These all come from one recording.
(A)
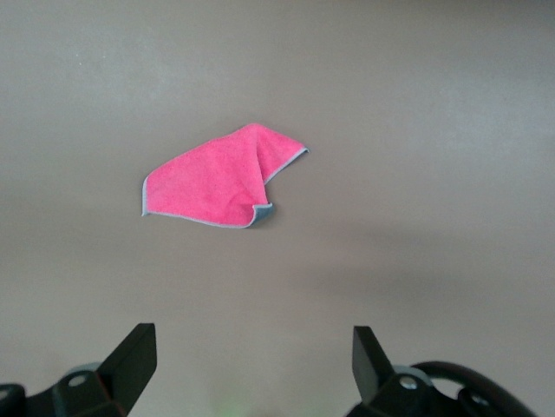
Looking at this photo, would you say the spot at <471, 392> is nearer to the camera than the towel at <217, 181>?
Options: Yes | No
Yes
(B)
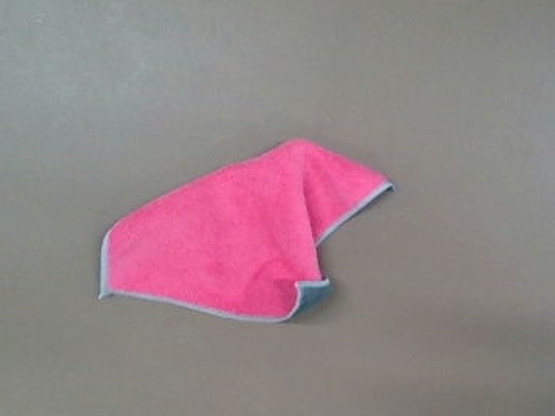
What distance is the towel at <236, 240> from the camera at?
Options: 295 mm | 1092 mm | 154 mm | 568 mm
568 mm
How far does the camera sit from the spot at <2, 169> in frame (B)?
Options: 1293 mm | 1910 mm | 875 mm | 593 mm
593 mm
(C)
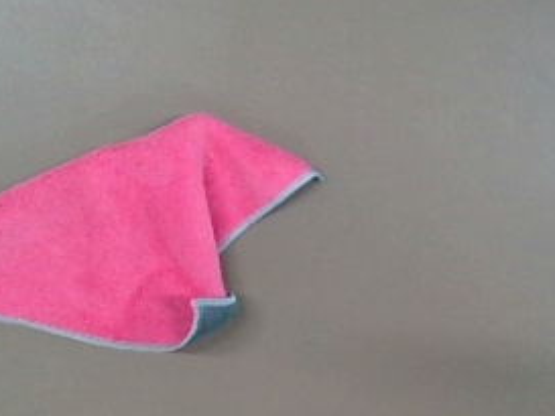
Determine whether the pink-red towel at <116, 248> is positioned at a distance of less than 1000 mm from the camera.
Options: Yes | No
Yes
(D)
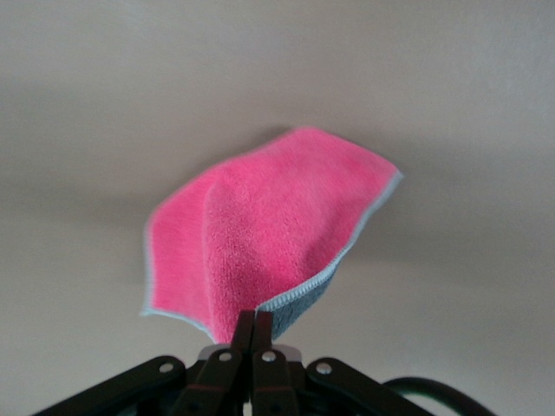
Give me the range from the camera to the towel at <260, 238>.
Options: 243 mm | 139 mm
243 mm
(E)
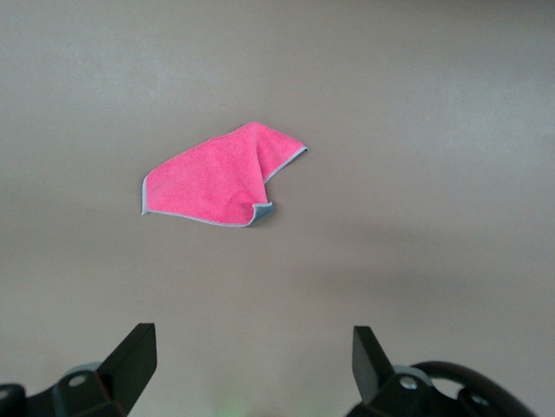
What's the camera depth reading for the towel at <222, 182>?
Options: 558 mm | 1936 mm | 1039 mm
558 mm
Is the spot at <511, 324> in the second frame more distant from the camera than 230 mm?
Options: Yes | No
Yes
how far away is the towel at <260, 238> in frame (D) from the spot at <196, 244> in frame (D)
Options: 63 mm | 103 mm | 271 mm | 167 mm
63 mm
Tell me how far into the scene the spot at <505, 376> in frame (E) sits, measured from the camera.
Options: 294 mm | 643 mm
643 mm
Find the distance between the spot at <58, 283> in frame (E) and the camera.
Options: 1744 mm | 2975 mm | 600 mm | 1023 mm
600 mm
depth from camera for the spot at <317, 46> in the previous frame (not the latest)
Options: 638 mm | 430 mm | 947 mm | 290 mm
290 mm
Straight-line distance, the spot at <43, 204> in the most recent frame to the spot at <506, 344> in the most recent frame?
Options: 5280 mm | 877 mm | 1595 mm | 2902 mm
877 mm
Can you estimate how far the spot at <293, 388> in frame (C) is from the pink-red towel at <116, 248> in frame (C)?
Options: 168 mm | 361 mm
168 mm
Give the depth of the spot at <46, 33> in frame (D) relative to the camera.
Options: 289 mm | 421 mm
289 mm
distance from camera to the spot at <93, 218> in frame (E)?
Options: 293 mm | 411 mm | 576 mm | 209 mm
576 mm
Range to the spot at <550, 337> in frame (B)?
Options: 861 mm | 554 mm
554 mm
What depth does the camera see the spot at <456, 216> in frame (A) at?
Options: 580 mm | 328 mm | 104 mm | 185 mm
580 mm
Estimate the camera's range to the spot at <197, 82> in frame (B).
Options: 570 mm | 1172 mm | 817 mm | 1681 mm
570 mm
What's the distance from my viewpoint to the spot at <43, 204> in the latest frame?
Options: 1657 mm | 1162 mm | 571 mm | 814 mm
571 mm
